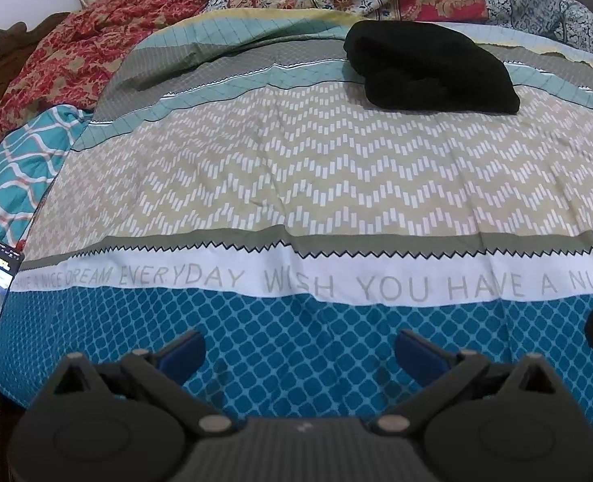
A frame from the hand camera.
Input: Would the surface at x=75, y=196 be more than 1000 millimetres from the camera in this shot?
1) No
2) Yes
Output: 1
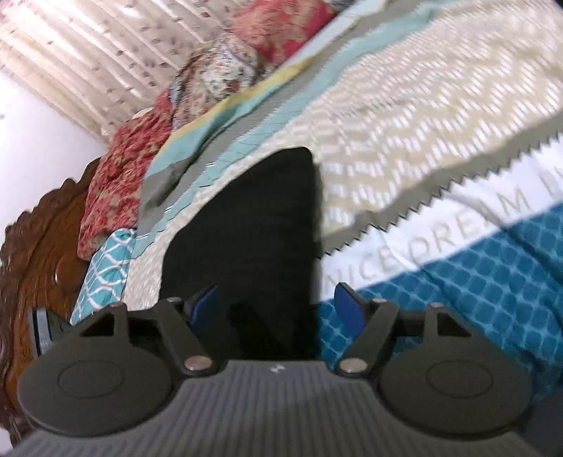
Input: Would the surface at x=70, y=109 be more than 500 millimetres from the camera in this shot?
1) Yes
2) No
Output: 1
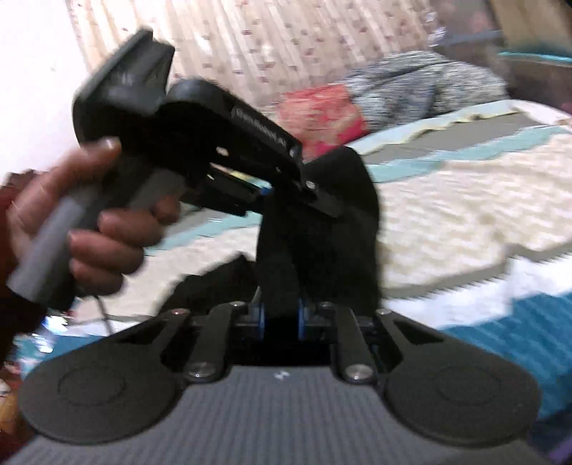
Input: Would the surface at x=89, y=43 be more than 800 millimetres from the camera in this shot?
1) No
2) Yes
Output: 2
